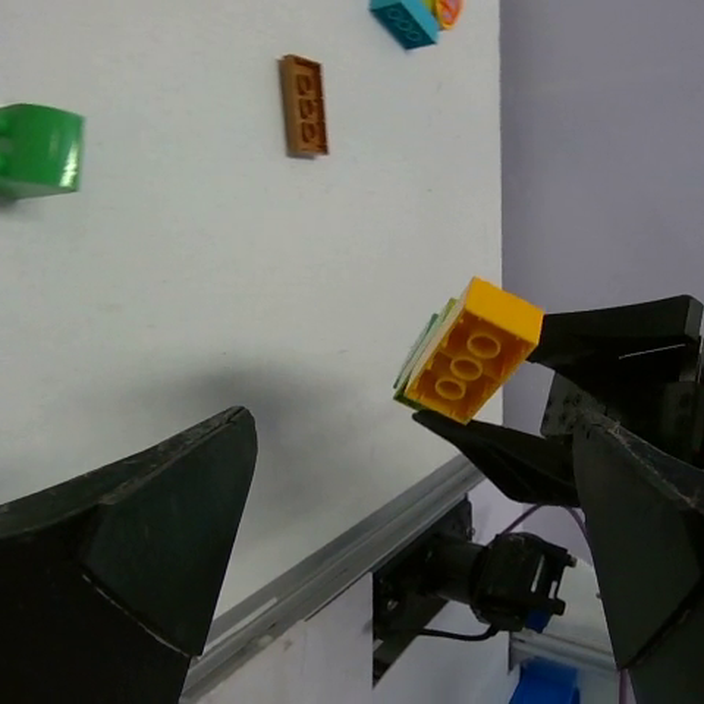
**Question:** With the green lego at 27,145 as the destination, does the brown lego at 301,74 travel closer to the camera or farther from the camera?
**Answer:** closer

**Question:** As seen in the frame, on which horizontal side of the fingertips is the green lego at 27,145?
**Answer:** left

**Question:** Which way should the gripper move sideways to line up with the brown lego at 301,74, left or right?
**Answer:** left

